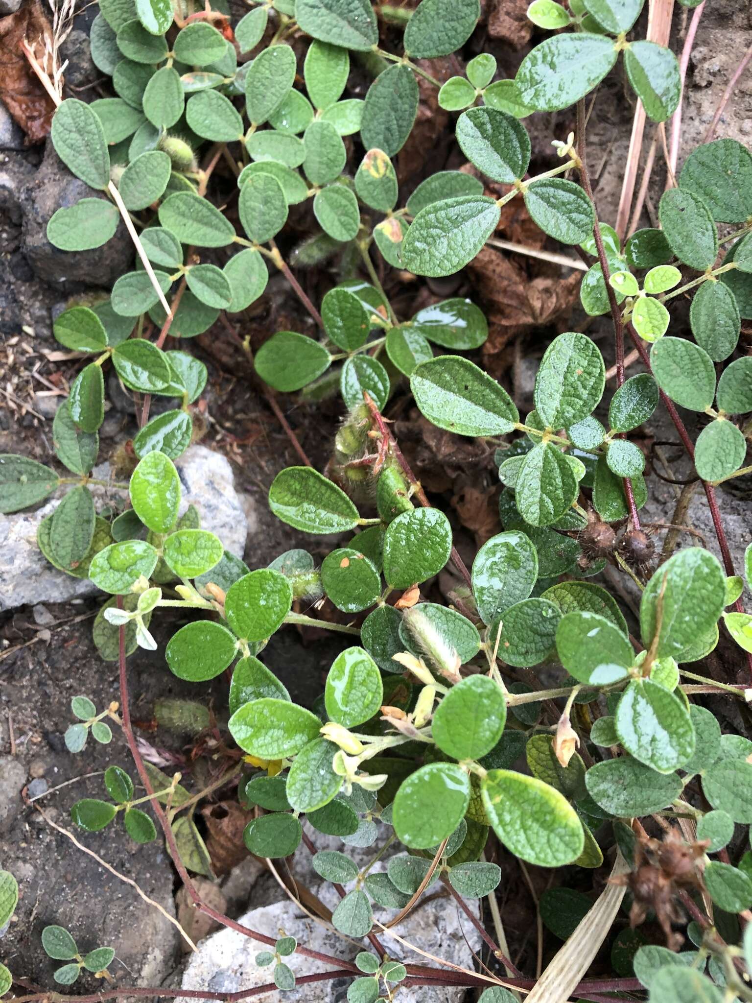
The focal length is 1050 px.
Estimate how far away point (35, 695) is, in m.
0.23
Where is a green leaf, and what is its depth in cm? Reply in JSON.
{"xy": [683, 601], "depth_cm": 17.1}
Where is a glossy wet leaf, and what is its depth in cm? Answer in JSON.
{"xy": [448, 235], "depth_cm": 20.2}
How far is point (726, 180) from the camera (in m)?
0.21
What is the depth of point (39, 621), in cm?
23.2
